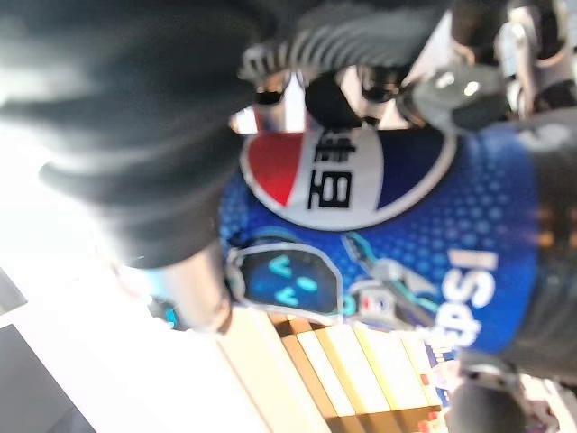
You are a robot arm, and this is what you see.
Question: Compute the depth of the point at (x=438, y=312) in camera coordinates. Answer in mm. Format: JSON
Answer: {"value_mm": 76}

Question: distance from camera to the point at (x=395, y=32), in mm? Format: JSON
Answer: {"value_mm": 64}

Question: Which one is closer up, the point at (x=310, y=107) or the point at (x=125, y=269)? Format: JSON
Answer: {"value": "point at (x=125, y=269)"}

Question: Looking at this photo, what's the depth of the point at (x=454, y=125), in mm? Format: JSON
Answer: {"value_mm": 71}

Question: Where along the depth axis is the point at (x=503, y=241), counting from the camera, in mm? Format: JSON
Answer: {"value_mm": 69}

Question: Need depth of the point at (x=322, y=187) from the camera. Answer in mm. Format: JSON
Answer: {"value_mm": 85}

